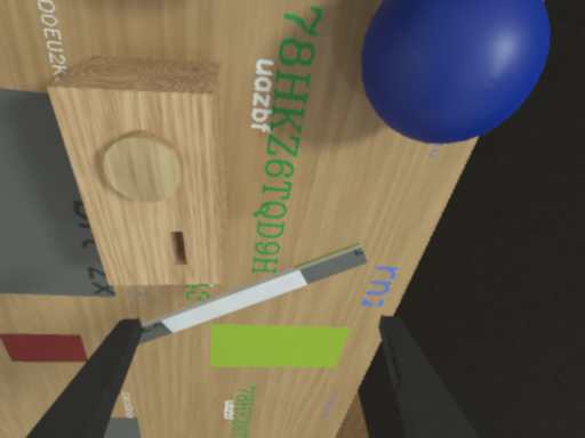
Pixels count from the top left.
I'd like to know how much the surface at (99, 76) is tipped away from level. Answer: 90 degrees
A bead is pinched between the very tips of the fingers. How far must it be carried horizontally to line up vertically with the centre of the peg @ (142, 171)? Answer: 2.4in
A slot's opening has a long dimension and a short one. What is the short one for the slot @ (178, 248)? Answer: 0.2in
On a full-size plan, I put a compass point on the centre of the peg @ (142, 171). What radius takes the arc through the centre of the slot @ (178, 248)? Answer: 1.7in
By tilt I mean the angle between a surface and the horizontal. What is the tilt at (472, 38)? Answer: 24 degrees
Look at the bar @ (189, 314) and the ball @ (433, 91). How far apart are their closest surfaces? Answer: 3.4in
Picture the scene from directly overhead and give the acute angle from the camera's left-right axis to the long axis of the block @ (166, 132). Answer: 86 degrees
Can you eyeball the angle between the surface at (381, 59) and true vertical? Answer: 22 degrees
